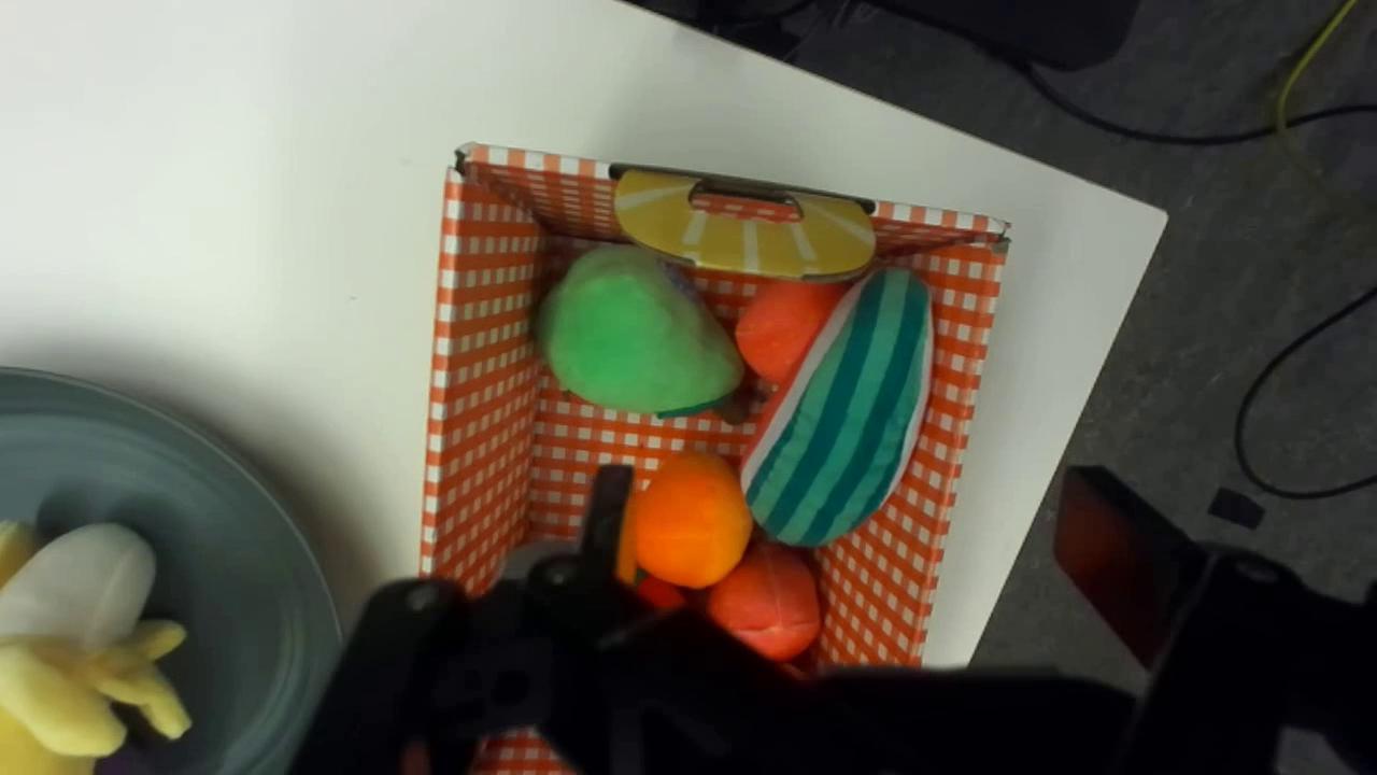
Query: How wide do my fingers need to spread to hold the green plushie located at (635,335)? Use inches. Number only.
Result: 2.4
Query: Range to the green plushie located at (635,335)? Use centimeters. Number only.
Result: 28.8
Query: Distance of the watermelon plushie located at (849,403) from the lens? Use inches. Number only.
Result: 10.5
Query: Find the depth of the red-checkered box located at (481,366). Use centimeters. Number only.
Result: 27.8
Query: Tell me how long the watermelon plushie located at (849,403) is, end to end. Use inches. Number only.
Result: 4.6
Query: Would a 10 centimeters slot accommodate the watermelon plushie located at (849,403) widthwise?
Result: Yes.
